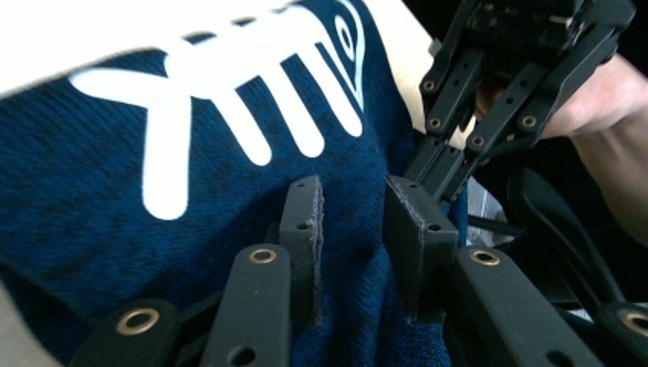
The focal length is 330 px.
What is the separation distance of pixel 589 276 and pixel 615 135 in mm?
203

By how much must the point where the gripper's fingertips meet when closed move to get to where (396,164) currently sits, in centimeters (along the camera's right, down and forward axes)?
(3.3, -1.9, 8.1)

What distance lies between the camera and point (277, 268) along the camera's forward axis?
64mm

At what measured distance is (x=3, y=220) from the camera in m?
0.067

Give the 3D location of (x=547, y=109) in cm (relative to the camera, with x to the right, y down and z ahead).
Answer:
(9.7, -3.2, 14.3)

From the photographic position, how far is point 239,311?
52mm

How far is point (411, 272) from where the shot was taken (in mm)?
79

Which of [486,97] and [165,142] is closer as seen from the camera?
[165,142]

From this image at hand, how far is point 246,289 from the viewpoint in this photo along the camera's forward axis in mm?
57

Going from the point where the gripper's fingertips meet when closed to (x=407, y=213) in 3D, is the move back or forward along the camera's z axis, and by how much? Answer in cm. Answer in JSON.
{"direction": "back", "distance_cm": 3.0}

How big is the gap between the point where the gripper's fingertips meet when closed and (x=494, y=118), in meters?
0.087

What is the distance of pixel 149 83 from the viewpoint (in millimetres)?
94

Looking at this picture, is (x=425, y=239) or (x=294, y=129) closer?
(x=425, y=239)

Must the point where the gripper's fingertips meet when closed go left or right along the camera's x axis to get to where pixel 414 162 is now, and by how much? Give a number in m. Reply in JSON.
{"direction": "right", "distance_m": 0.035}

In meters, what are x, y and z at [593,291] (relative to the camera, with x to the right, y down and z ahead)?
(0.299, 0.119, 0.365)

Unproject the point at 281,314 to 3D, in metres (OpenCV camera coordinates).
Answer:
(-0.007, 0.020, 0.052)

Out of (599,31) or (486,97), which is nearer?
(599,31)

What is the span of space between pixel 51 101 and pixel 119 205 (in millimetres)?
28

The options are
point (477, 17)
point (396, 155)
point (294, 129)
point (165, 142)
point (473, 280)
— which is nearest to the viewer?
point (473, 280)

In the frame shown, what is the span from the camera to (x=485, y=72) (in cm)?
17.5

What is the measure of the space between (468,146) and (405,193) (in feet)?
0.261

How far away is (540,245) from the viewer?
0.365 meters

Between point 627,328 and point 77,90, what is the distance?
117mm

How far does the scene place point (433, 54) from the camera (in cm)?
37.9

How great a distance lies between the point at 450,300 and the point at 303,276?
1.27 inches

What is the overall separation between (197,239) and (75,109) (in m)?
0.041

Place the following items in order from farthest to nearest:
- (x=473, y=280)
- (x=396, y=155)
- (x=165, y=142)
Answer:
(x=396, y=155) → (x=165, y=142) → (x=473, y=280)
